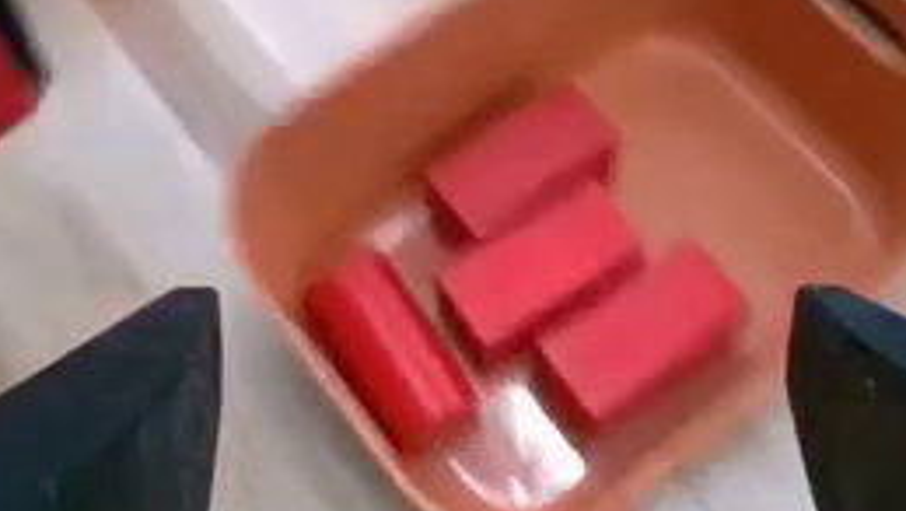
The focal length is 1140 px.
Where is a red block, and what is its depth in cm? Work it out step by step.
Position in the image: (666, 320)
Endpoints: (551, 401), (727, 280)
Size in pixels = sqrt((727 - 551)**2 + (401 - 280)**2) = 214 px
Real size ~ 6.5 cm
Depth = focal length * real size / size in pixels = 1140 * 6.5 / 214 = 34.6 cm
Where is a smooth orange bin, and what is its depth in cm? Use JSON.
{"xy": [813, 110], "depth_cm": 39.1}
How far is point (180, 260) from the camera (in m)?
0.399
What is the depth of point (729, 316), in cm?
34.2
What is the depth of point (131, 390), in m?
0.081
